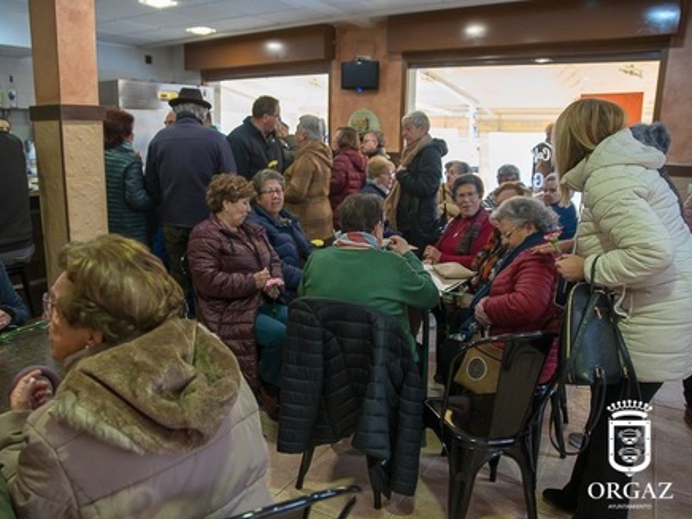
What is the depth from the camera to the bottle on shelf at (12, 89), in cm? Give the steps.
Edge pixels: (12, 74), (12, 107)
Actual size across the view ≈ 38.8 cm
Size in pixels = 107 - 74 = 33 px
Focal length ≈ 590 px
Depth = focal length * actual size / size in pixels = 590 * 38.8 / 33 = 693.7 cm
